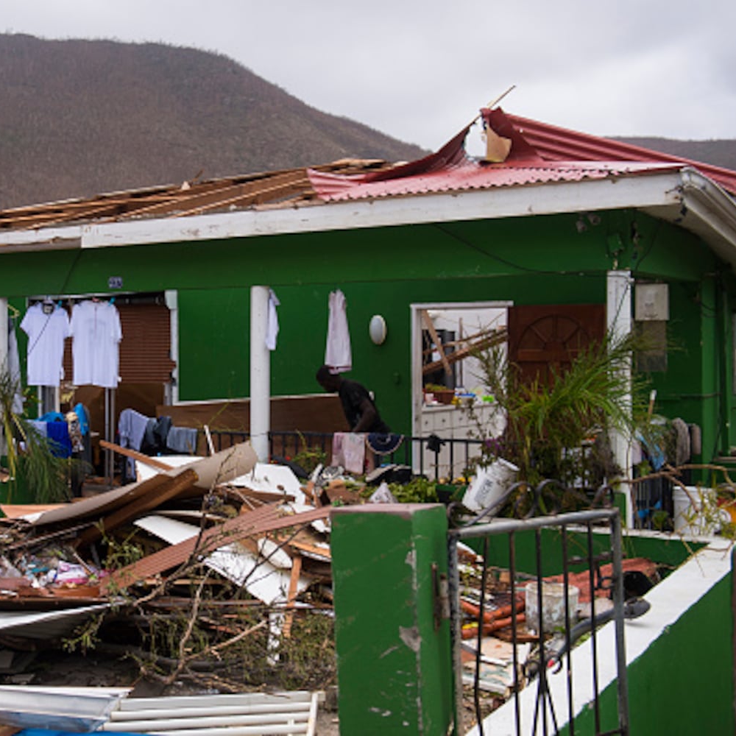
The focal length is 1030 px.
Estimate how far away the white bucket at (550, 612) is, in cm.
574.6
